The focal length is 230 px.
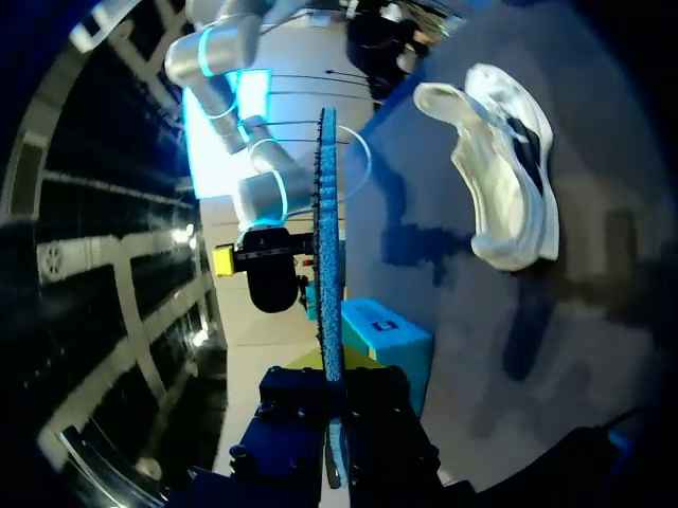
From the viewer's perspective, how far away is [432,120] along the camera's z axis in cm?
37.5

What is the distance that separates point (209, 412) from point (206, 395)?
1.724 ft

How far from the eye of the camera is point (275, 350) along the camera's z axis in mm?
2658

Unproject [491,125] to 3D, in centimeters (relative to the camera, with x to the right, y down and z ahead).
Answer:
(15.3, -13.3, 15.3)

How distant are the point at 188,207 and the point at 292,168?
615.7cm

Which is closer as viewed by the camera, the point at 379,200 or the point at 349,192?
the point at 379,200

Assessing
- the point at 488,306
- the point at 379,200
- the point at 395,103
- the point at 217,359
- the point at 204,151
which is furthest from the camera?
the point at 217,359

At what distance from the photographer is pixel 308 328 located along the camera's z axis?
2.767m

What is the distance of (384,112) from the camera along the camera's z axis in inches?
22.67

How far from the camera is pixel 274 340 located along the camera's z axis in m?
2.709

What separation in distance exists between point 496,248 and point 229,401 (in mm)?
2784

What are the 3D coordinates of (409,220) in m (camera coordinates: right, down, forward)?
(0.175, -0.093, 0.516)

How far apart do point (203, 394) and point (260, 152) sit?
19.790 feet

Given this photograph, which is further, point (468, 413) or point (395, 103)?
point (395, 103)

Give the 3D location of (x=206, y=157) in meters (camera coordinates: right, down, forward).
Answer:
(-1.028, -0.803, 1.412)

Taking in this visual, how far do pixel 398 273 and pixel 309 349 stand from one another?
2.482m

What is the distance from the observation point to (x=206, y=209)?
191.5 cm

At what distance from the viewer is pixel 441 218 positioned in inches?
15.77

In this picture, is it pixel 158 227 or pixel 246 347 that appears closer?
pixel 246 347

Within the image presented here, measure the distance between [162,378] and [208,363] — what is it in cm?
166.3

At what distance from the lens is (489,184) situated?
216mm

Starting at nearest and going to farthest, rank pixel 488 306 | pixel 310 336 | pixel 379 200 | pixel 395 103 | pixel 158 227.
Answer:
1. pixel 488 306
2. pixel 395 103
3. pixel 379 200
4. pixel 310 336
5. pixel 158 227

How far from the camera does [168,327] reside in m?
4.093
